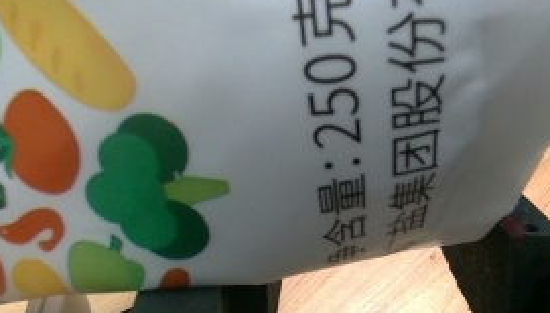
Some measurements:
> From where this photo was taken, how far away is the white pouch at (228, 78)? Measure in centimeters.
approx. 4.8 cm
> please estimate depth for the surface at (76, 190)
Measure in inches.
approx. 2.2 in
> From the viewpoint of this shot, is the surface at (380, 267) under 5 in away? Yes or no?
no
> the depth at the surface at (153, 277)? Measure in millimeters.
approx. 62 mm
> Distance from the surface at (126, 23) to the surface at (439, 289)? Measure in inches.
approx. 8.0 in
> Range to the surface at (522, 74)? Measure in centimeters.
approx. 4.8 cm
